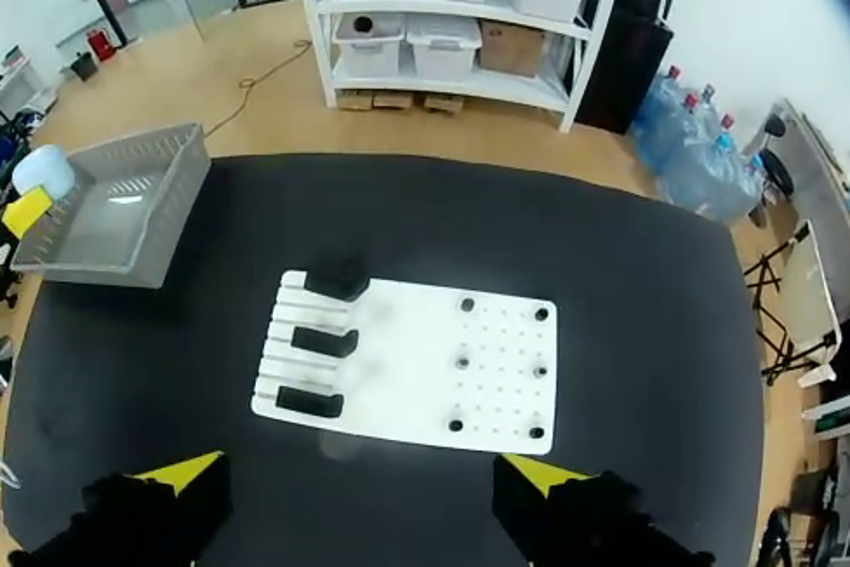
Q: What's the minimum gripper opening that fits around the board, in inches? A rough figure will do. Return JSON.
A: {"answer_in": 6}
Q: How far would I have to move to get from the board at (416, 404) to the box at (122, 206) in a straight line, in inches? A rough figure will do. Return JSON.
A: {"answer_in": 21}
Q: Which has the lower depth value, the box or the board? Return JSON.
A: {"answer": "board"}
